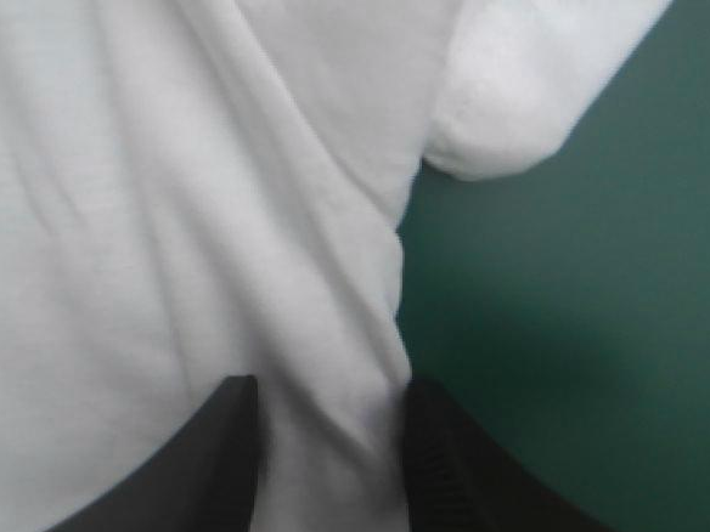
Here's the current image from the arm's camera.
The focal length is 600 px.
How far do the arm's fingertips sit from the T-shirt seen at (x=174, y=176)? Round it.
6 cm
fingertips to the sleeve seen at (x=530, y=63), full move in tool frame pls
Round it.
Right by 3 cm, then up by 7 cm, then forward by 1 cm
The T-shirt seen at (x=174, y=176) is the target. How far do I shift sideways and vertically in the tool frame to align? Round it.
Left by 3 cm, then up by 5 cm
